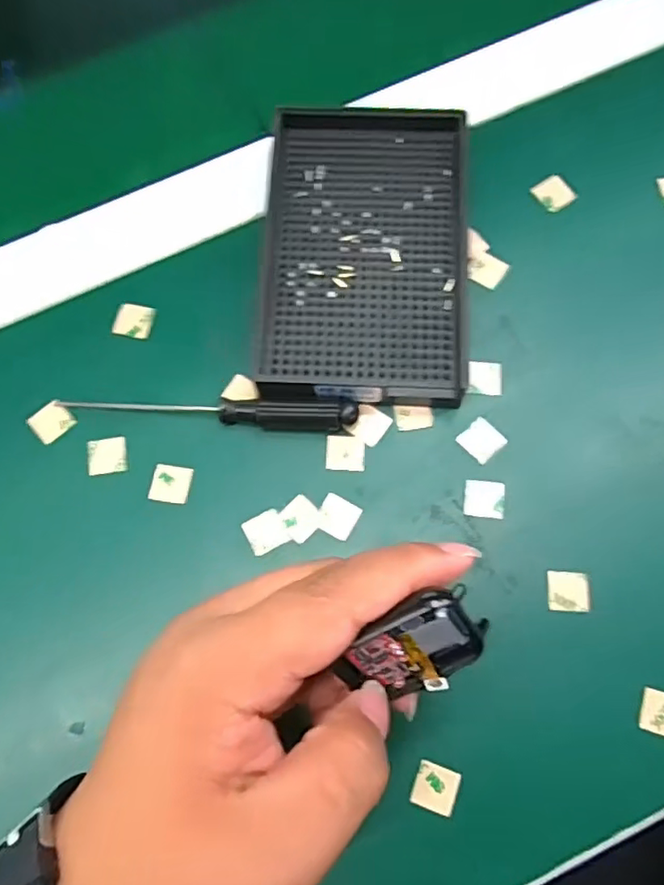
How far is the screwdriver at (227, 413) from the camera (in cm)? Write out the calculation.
Edge pixels: (56, 405), (359, 405)
Real size parallel to the image plane ≈ 13.1 cm
Size in the image = 359 − 56 = 303 px
Focal length ≈ 620 px
Depth = focal length × real size ÷ size in the image = 620 × 13.1 ÷ 303 = 26.8 cm
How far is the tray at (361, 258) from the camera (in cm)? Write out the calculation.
Edge pixels: (361, 109), (361, 403)
Real size parallel to the image plane ≈ 13.3 cm
Size in the image = 403 − 109 = 294 px
Depth = focal length × real size ÷ size in the image = 620 × 13.3 ÷ 294 = 28.0 cm
